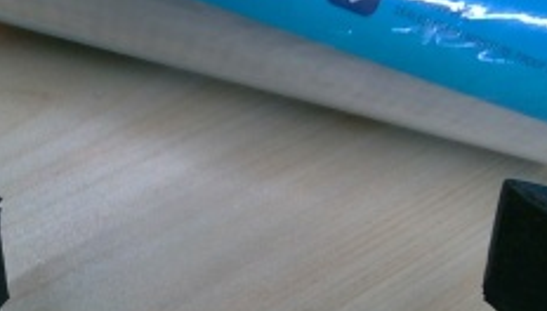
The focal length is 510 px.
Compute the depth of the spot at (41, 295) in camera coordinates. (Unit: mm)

118 mm

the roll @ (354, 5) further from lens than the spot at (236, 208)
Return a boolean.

false

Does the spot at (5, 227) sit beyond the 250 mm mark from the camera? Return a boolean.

false

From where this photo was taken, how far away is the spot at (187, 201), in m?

0.141 m

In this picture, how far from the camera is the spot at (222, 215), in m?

0.144 m

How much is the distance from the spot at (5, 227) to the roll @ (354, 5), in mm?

101 mm

